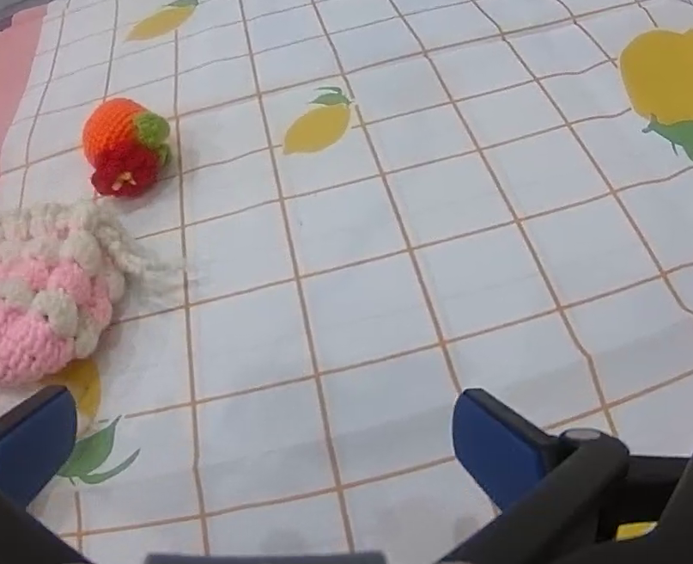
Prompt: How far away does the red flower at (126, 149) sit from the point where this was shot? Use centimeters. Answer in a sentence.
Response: In camera coordinates, the red flower at (126, 149) has a depth of 30.9 centimeters.

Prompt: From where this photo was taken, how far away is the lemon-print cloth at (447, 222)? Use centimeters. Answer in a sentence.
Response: The lemon-print cloth at (447, 222) appears at a camera distance of 27.8 centimeters.

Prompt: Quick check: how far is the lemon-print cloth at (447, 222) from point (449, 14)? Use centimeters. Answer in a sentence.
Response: Taking depth into account, the lemon-print cloth at (447, 222) and point (449, 14) are 16.5 centimeters apart.

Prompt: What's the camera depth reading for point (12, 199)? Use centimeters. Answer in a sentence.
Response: The distance from the camera to point (12, 199) is 33.6 centimeters.

